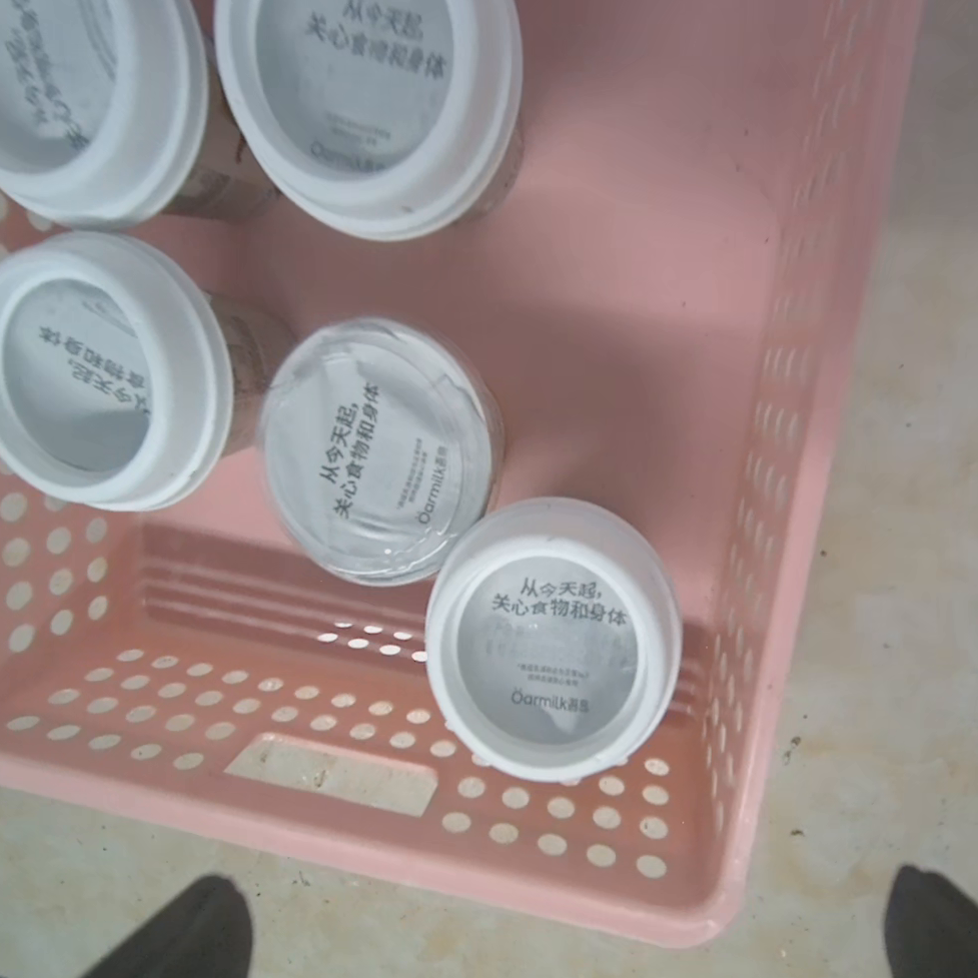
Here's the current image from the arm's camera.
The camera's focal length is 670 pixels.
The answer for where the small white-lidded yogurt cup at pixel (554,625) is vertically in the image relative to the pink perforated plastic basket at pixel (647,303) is down.
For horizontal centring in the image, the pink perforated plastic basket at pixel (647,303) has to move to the left.
